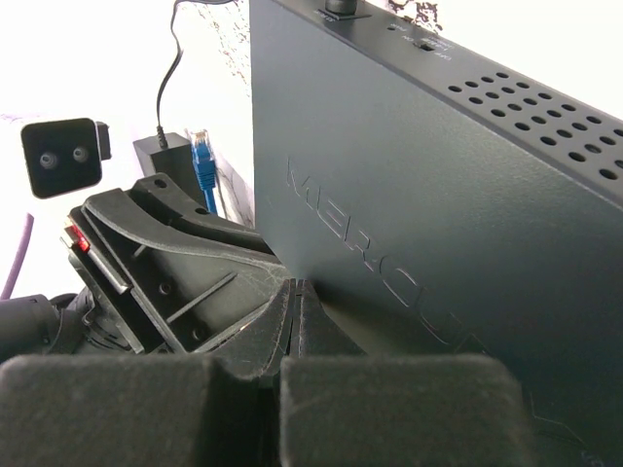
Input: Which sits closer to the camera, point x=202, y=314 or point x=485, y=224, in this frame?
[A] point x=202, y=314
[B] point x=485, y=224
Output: B
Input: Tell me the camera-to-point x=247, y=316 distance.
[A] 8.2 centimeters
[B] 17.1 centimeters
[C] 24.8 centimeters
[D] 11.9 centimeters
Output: B
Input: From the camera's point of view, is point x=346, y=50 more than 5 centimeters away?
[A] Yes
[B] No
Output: A
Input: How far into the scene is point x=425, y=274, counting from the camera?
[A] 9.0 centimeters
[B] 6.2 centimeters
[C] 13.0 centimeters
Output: A
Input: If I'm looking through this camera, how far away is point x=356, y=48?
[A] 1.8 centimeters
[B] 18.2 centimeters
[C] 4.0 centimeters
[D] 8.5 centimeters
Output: D
